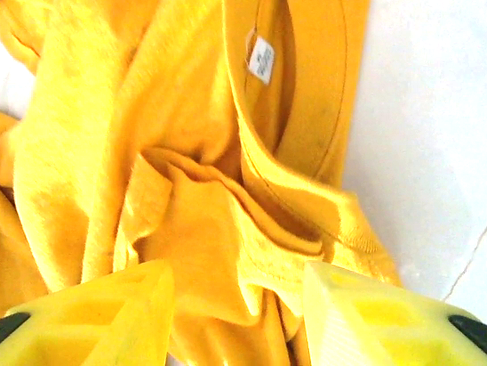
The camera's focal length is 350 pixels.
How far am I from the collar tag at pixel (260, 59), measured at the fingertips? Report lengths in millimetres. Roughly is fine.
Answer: Distance is 84 millimeters.
